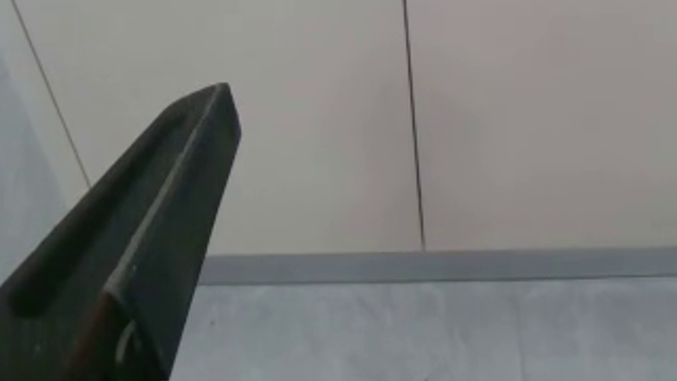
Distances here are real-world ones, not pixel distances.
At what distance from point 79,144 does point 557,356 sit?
2.109 ft

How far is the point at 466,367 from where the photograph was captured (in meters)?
0.897

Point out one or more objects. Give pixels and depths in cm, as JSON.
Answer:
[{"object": "grey tiled floor", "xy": [489, 358], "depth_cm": 89.9}]

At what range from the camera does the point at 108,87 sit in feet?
2.566

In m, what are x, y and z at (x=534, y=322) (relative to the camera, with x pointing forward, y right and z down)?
(0.925, 0.265, 0.181)

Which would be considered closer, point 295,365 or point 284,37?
point 284,37

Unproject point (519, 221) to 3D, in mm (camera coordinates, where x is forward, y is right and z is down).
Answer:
(856, 228, 39)

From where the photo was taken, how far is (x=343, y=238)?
2.969 ft

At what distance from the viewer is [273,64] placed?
0.741 meters

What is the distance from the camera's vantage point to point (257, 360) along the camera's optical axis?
3.132ft

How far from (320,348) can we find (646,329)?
0.439 meters

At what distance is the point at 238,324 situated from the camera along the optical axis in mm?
1002

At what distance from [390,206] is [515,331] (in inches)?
9.90

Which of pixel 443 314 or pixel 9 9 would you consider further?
pixel 443 314

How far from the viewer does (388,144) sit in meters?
0.798

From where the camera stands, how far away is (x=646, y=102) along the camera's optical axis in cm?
71.8

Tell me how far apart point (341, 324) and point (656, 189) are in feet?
1.505
